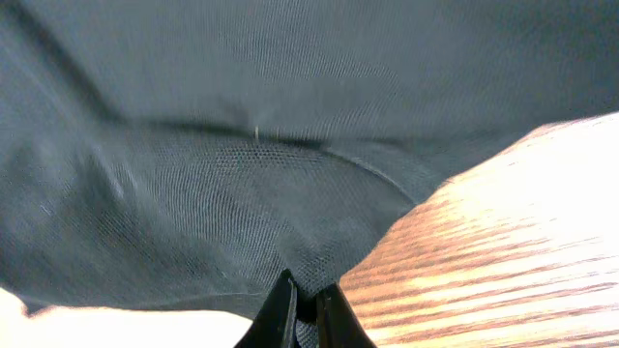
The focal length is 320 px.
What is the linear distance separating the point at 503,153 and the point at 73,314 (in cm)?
18.6

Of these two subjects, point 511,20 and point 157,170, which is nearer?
point 511,20

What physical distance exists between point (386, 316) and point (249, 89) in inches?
3.63

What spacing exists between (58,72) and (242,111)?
7.4 centimetres

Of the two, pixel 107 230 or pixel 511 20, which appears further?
pixel 107 230

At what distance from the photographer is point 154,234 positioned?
0.389 feet

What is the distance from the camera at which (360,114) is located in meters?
0.10

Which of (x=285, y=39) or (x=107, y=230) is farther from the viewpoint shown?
(x=107, y=230)

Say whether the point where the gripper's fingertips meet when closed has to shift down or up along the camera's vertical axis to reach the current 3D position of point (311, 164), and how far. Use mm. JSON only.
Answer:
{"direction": "up", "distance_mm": 37}

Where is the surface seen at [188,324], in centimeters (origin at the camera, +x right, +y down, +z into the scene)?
(-5.0, 6.1, 12.7)

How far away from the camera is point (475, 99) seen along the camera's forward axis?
8.9 cm

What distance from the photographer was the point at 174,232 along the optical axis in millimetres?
116

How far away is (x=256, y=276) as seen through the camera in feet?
0.36

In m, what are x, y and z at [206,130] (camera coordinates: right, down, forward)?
(-0.036, -0.016, 0.110)

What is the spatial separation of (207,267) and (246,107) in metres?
0.06

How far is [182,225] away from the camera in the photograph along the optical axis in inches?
4.50

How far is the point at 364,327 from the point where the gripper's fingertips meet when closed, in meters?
0.04

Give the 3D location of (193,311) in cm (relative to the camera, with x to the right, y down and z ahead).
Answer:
(-4.7, 5.5, 12.5)

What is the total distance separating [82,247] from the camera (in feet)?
0.42

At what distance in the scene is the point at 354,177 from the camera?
0.330 ft

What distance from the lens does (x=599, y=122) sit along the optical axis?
0.09 meters

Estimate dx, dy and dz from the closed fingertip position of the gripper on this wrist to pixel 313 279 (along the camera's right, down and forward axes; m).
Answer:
(0.002, -0.006, -0.011)

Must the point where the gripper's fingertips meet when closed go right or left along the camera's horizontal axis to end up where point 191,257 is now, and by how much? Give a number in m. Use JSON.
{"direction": "left", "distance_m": 0.044}

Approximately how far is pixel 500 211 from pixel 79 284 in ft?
0.54

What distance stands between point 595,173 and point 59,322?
0.719 ft
